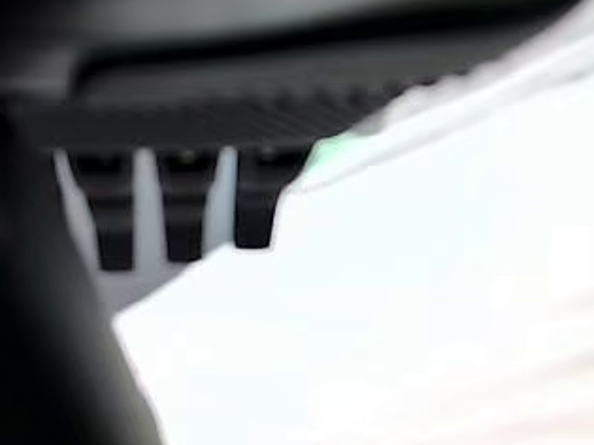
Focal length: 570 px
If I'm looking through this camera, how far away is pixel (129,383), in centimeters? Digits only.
6.4
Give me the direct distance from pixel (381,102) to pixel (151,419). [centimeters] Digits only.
4.7
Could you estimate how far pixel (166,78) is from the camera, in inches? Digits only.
2.3
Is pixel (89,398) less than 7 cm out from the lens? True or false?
True
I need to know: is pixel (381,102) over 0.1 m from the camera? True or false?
False
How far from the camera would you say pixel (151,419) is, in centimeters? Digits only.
6.8
